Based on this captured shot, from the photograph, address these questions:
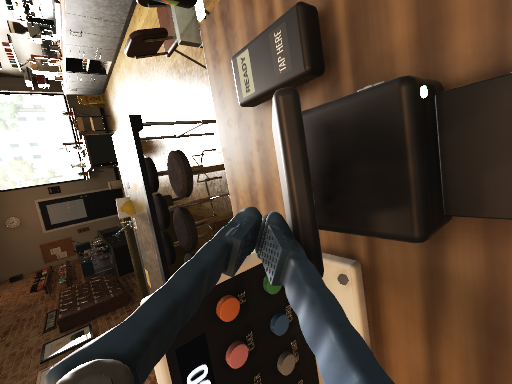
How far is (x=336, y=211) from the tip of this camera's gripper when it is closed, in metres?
0.102

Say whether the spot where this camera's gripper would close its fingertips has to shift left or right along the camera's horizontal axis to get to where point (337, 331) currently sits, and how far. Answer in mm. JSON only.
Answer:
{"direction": "right", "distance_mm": 28}

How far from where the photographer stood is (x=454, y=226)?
0.232m

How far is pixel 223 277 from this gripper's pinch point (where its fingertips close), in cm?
12.6

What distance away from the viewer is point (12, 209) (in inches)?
243.17

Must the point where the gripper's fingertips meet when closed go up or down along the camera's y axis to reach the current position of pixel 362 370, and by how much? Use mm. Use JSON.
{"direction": "down", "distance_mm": 31}

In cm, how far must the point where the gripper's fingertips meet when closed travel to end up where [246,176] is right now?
31.0

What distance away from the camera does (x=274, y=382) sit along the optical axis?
12.48 inches

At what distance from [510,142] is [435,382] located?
27.0cm

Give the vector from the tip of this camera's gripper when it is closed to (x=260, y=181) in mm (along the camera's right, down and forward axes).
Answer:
(6, -45, 273)

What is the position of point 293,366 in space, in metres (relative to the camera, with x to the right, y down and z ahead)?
(0.049, 0.229, 0.324)

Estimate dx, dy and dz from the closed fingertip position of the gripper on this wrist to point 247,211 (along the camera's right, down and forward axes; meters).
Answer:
(-0.008, -0.013, -0.017)

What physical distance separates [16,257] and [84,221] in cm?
161.9

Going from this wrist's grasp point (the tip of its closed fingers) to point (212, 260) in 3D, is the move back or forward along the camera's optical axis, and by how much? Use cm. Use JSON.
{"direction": "back", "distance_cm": 6.0}

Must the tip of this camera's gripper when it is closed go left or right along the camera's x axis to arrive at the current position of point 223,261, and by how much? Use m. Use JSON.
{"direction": "left", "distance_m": 0.019}

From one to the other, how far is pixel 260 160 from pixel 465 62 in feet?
0.949

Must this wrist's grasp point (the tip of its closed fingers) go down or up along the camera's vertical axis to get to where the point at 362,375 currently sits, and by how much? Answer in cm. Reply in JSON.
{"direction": "down", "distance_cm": 3.2}

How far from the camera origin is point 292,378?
337mm

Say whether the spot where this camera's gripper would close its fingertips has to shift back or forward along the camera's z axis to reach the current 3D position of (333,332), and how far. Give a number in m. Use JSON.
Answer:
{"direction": "back", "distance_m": 0.083}

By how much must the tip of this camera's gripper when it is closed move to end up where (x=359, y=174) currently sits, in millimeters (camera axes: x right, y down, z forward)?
(88, -41, 40)
